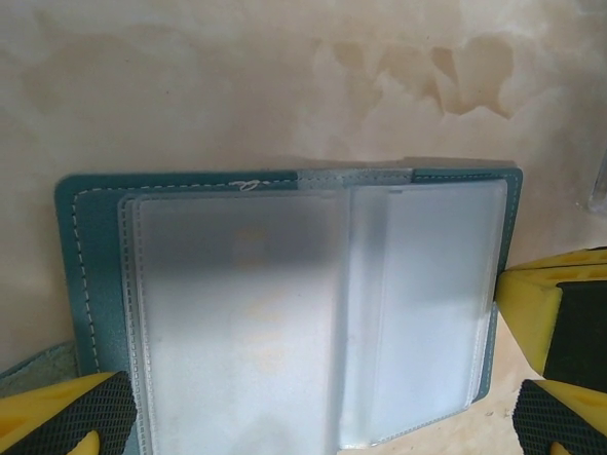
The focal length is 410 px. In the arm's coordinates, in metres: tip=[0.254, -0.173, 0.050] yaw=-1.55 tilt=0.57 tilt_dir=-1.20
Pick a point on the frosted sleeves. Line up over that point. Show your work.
Frosted sleeves: at (309, 329)
Spot straight below the gripper: (274, 344)
Gap right in the picture ~ 0.011 m
Gap up in the picture ~ 0.002 m
Picture right, in the arm's axes = (cos(yaw), sin(yaw)) = (cos(-1.55), sin(-1.55)) = (0.021, -1.000)
Picture up, in the arm's axes = (-sin(yaw), cos(yaw)) = (1.000, 0.021)
Move = gap right * picture right + gap up * picture up = 0.011 * (0.021, -1.000) + 0.002 * (1.000, 0.021) = (0.002, -0.011) m
New position = tip + move = (0.254, -0.173) + (0.002, -0.011) = (0.256, -0.184) m
Length of the move = sqrt(0.002**2 + (-0.011)**2) = 0.011 m
Lined up before the move (within 0.02 m)? 0.011 < 0.02, so yes
